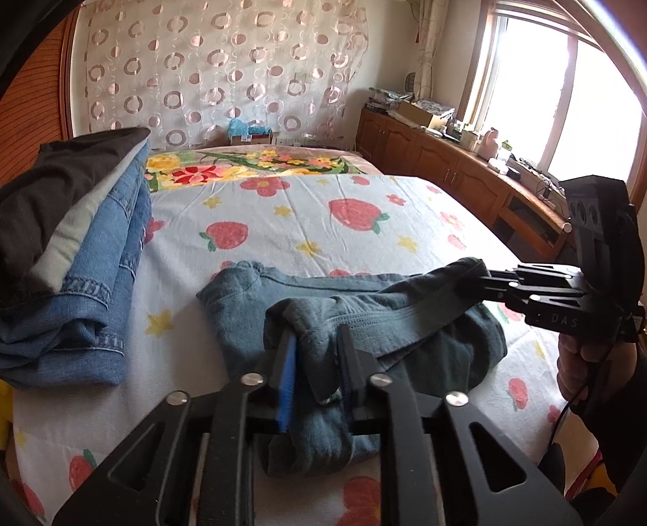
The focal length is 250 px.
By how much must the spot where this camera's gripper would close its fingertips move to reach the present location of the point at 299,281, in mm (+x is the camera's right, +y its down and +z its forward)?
(-16, -28, 84)

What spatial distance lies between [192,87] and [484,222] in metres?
2.167

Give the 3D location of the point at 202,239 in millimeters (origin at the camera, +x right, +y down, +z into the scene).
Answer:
(-122, -36, 244)

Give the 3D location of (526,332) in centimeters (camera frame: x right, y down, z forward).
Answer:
(25.7, 7.2, 22.1)

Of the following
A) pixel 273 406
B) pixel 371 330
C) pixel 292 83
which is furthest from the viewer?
pixel 292 83

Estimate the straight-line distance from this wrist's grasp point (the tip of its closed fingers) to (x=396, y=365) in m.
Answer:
0.058

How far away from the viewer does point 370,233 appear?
0.301 metres

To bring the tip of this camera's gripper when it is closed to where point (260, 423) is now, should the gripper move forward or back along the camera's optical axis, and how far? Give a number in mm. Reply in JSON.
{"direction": "back", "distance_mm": 67}

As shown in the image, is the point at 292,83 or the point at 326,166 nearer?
the point at 326,166

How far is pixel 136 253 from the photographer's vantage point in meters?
0.183

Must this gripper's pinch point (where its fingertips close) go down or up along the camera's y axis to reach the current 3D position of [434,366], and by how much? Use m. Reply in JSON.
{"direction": "down", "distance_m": 0.030}

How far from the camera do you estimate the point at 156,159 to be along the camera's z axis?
100.5 cm

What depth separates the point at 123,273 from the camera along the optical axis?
0.156 m

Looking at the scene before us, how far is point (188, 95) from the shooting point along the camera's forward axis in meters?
1.316

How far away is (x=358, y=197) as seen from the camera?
1.177ft

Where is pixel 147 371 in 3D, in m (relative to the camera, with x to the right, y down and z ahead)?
(-0.121, 0.070, 0.139)

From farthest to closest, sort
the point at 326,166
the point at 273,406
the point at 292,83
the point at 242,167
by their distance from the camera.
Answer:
the point at 292,83
the point at 326,166
the point at 242,167
the point at 273,406

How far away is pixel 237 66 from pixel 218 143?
2.146ft

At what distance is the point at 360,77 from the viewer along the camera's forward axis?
1663 millimetres

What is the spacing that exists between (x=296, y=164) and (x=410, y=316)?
1.151 metres

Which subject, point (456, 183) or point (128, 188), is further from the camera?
point (456, 183)

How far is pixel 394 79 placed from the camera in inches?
68.80

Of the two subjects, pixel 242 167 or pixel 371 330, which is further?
pixel 242 167

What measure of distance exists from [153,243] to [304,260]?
16.8 centimetres

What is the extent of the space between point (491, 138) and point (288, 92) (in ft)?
5.040

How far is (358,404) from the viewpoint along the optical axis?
0.226 feet

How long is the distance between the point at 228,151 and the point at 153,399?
1.330 metres
